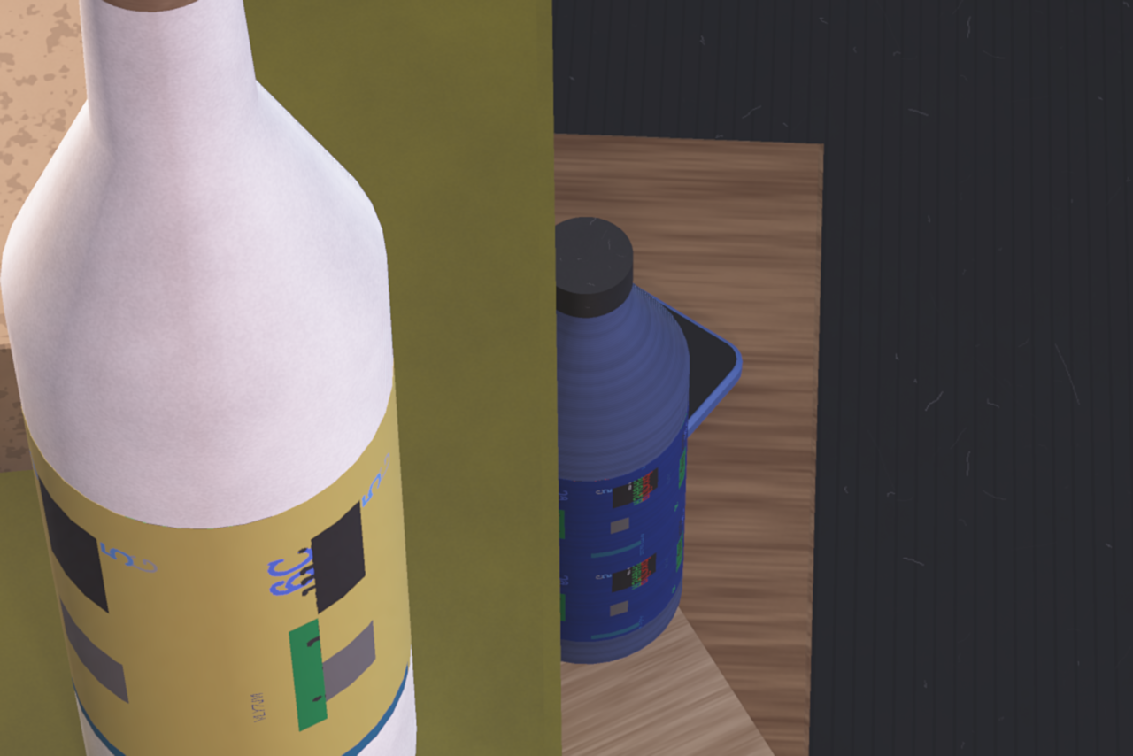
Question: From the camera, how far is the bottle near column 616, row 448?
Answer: approx. 1.44 metres

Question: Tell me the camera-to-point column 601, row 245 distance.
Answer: approx. 1.41 metres

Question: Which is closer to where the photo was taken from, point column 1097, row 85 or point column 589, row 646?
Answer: point column 589, row 646

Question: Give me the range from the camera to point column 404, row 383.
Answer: approx. 1.10 metres

